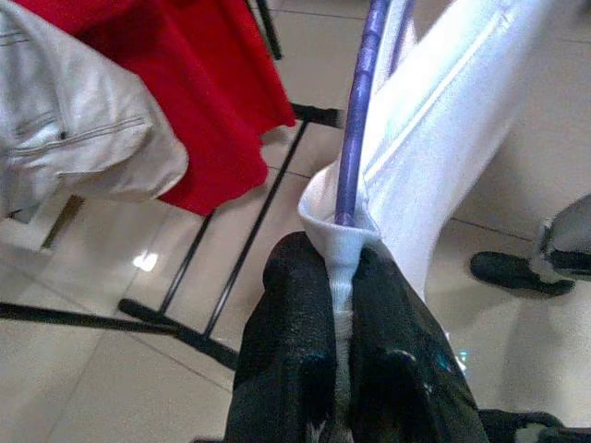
Input: dist pixel (391, 139) to pixel (94, 22) in m? No need to be exact.
Output: About 0.45 metres
Input: How much distance separates the camera from pixel (178, 378) in m? No need to be exact.
Output: About 0.89 metres
Input: Let me know the depth of pixel (471, 57). Use m. No need to be exact.
Output: About 0.12 metres
Input: How far is pixel (391, 139) from me, looking through this camera in m? No need to be exact.
Output: About 0.09 metres
Input: Depth to pixel (147, 276), please. Use m. No need to be exact.
Output: About 1.02 metres
Input: Let me know the depth of pixel (153, 247). Use m. No need to be exact.
Output: About 1.04 metres
Input: How far does the camera sit from pixel (96, 165) in m? No need to be exact.
Output: About 0.43 metres
Input: How far from the camera would you say pixel (94, 22) is in m? No need to be exact.
Output: About 0.41 metres
